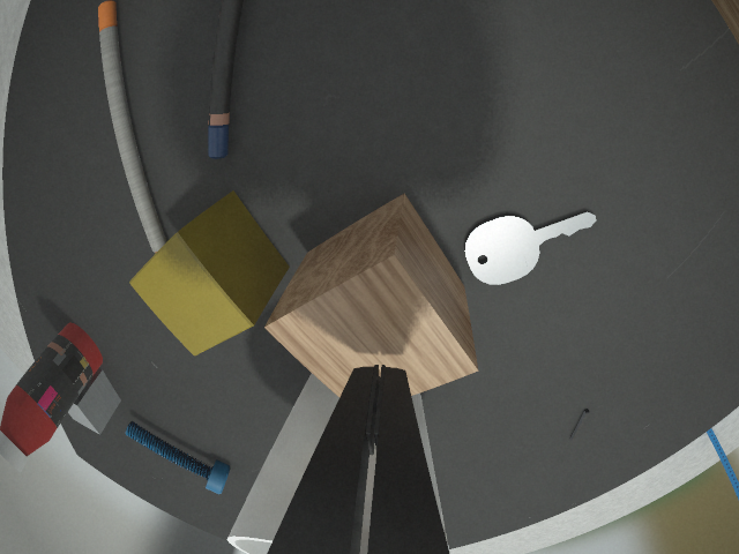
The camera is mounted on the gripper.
(1) Quick one: lateral offset from the jaws to the bolt at (181, 458)?
Solution: Probably 19.5 centimeters left.
(2) Say whether the block at (378, 305) is less than 0.8 centimeters from the pincer tips.
Solution: No
(3) Compute the lateral displacement of the spot at (581, 248) from the center of the fingertips.
Solution: For the spot at (581, 248): 7.4 centimeters right.
(4) What advance is still needed to bring the fingertips level with the key at (514, 244)?
Solution: That'd be 5.1 centimeters.
(5) How far apart are the fingertips and the cube at (211, 276)?
Solution: Approximately 5.9 centimeters.
(6) In this image, how far are the gripper's fingertips from the pen at (126, 125)?
Solution: 13.7 centimeters, roughly.
